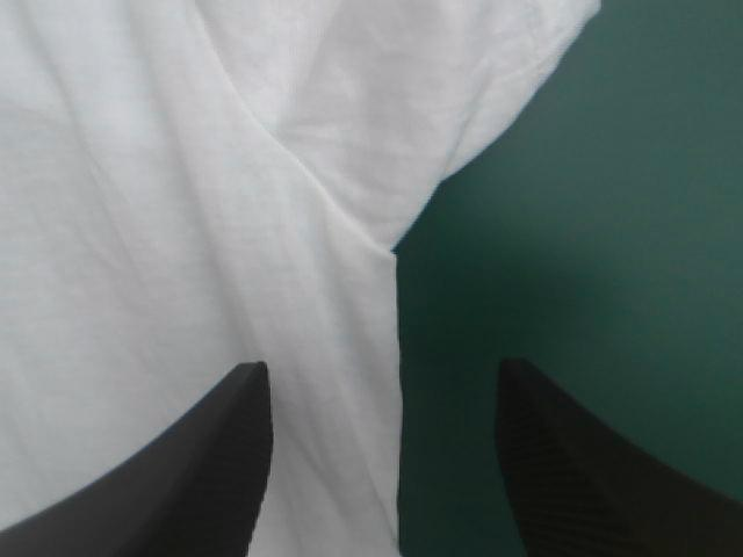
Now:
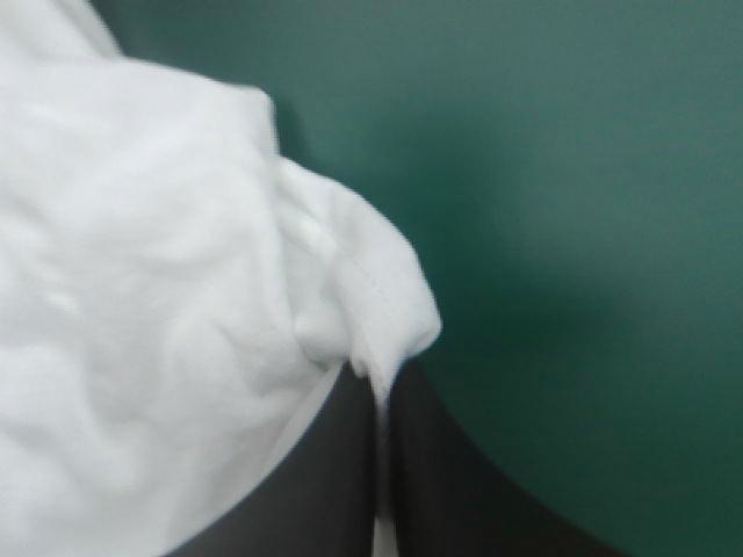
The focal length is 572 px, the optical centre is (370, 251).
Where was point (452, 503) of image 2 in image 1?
on the gripper
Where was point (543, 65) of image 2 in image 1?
out of view
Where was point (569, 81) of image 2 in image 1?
out of view
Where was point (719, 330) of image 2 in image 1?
out of view
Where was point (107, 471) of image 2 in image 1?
out of view
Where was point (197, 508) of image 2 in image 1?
out of view
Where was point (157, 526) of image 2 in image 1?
out of view
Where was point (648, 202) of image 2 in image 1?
out of view
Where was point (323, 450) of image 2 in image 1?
on the gripper
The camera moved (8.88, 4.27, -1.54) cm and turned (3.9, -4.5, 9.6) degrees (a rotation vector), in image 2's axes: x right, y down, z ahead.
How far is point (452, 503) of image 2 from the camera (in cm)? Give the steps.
In image 1: it moves with the camera, so can't triangulate
Estimated depth ≈ 7.0 cm
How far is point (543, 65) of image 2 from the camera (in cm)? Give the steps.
In image 1: out of view, so can't triangulate
Estimated depth ≈ 14.0 cm
